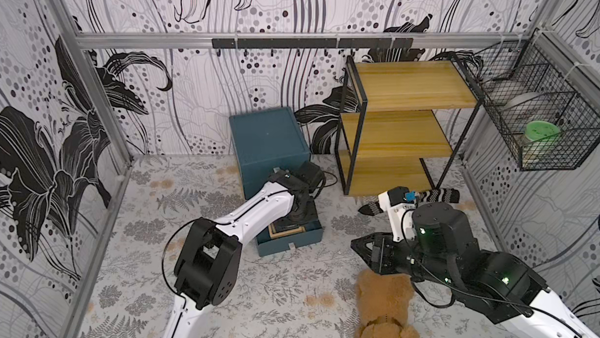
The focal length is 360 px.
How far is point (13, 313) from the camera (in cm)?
76.1
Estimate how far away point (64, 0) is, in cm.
86.4
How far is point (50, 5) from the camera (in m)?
0.842
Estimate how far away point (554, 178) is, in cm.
89.2
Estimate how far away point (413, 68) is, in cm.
101.3
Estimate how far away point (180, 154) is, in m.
1.267
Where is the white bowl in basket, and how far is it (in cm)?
(533, 106), 80.5 cm
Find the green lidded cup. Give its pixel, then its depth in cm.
(536, 130), 80.9 cm
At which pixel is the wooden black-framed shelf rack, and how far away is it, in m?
(382, 142), 1.016 m
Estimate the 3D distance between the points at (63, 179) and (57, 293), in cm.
28.7
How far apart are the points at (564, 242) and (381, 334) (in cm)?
50.6
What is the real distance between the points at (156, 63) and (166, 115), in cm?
18.7
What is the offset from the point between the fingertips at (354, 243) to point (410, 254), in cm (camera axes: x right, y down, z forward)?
6.3, -0.1, -12.3
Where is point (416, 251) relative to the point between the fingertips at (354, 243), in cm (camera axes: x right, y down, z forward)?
7.0, -0.7, -12.7
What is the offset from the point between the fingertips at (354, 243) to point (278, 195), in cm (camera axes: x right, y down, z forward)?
-14.5, -9.3, 0.6
